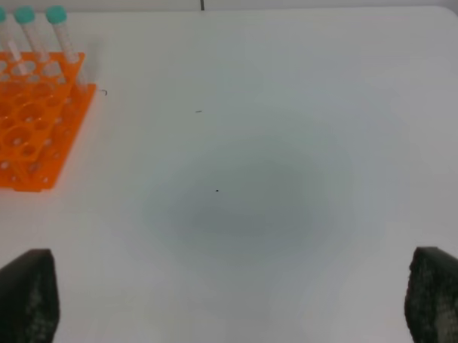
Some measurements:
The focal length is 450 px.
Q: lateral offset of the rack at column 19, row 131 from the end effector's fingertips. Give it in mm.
Something like 207 mm to the left.
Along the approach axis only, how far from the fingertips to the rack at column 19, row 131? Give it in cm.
Estimated 35.7 cm.
